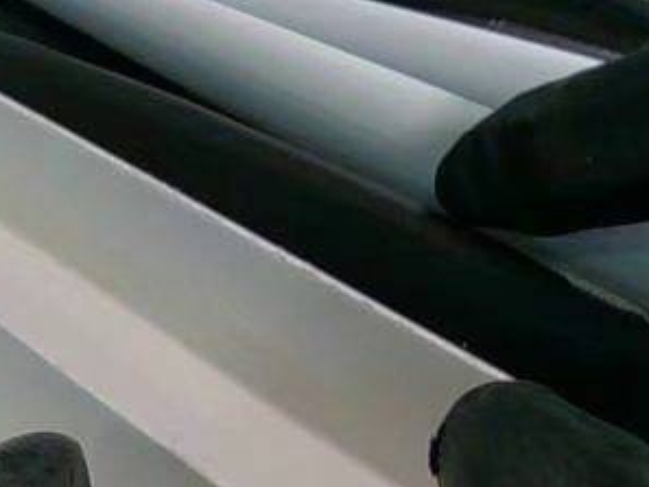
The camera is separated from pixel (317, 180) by twenty-one centimetres.
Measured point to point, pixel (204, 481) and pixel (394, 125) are eleven centimetres apart.
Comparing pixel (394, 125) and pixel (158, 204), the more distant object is pixel (394, 125).
